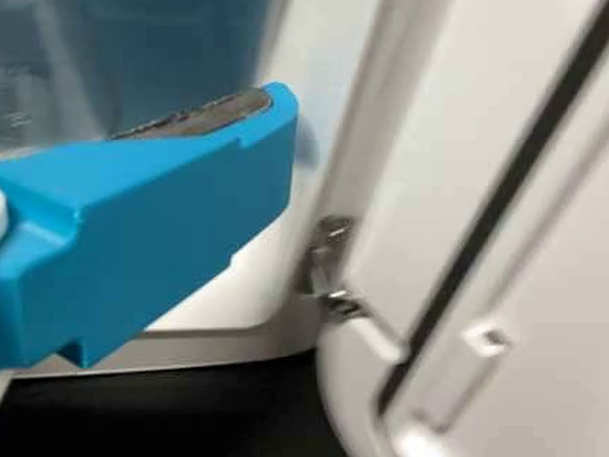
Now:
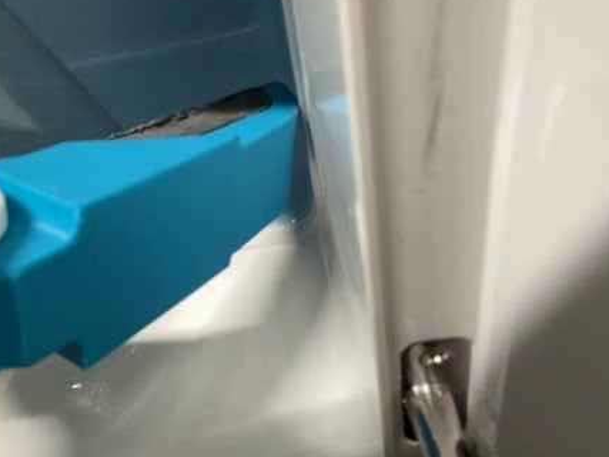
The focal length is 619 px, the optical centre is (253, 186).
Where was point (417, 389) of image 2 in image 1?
[317, 250]
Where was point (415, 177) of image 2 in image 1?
[369, 104]
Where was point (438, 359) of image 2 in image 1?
[339, 228]
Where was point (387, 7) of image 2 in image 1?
[388, 12]
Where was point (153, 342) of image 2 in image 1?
hidden
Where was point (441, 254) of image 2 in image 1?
[366, 154]
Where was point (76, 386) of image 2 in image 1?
hidden
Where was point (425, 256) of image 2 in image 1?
[358, 154]
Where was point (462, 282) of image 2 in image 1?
[371, 173]
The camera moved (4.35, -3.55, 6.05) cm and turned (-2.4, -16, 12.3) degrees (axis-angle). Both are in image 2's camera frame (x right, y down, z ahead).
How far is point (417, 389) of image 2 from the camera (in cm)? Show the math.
Match in image 1: (317, 250)
Lens distortion: small
Without the rotation = (317, 250) rotated by (2.4, 16, -12.3) degrees = (511, 192)
Parallax in y = 192 - 389 = -197 px
Pixels from centre = 192 - 186 = 6 px
Depth = (focal length * move down - pixels from centre * move ahead) / parallax = (619 * (-3.55) - 6 * 6.05) / (-197) = (-2197.45 - 36.3) / (-197) = -2233.75 / (-197) = 11.3 cm
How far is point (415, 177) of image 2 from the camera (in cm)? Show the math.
Match in image 1: (369, 104)
Lens distortion: small
Without the rotation = (369, 104) rotated by (2.4, 16, -12.3) degrees = (537, 23)
Parallax in y = 23 - 177 = -154 px
Pixels from centre = 23 - 186 = -163 px
Depth = (focal length * move down - pixels from centre * move ahead) / parallax = (619 * (-3.55) - (-163) * 6.05) / (-154) = (-2197.45 - (-986.15)) / (-154) = -1211.3 / (-154) = 7.9 cm
